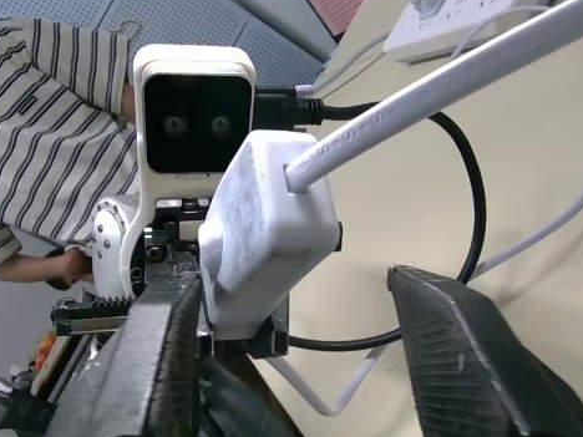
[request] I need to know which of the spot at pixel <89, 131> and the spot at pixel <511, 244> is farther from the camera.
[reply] the spot at pixel <89, 131>
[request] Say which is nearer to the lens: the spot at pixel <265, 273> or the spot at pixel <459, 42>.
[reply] the spot at pixel <265, 273>
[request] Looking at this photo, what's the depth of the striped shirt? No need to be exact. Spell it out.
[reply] ninety-six centimetres
